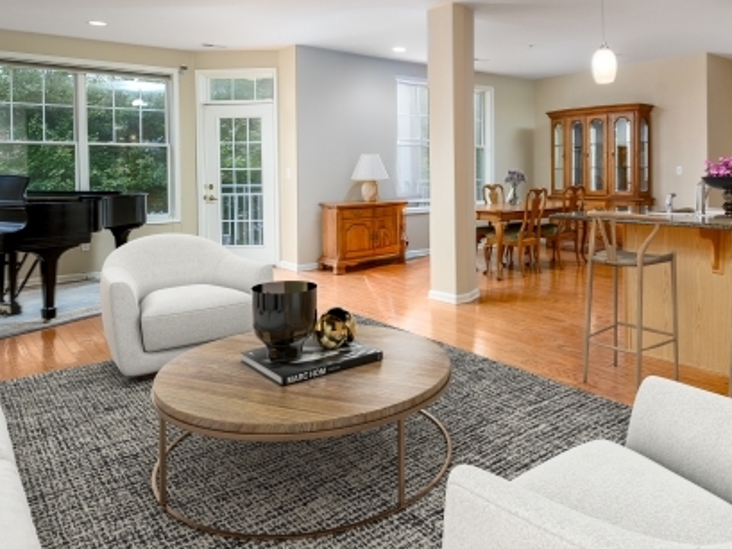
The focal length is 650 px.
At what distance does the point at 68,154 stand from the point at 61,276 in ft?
4.10

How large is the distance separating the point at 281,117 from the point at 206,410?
5939 millimetres

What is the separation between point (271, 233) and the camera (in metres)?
8.02

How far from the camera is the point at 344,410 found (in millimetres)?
2065

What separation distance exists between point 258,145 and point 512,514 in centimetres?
729

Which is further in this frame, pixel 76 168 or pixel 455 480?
pixel 76 168

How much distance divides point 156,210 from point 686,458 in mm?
7212

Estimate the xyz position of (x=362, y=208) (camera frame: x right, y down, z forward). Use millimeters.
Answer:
(-3, -773, 7554)

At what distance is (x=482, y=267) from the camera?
739 cm

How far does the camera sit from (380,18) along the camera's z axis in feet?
19.3

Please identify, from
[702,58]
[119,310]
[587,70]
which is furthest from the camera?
[587,70]

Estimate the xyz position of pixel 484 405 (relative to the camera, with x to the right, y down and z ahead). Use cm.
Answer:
(58, 62, 308)

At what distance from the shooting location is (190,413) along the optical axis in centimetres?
213

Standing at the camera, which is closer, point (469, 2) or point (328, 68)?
point (469, 2)

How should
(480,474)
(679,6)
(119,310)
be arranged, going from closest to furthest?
(480,474)
(119,310)
(679,6)

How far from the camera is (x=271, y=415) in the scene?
2.07 meters

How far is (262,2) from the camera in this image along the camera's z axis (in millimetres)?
5453

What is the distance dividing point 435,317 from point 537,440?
2.38 metres

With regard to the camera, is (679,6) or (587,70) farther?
(587,70)

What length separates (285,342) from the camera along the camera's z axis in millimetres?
2477

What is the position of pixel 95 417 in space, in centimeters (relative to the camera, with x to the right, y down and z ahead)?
(-118, 64, 330)

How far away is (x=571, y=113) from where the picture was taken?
8.22 metres

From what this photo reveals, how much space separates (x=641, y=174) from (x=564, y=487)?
7.15 m
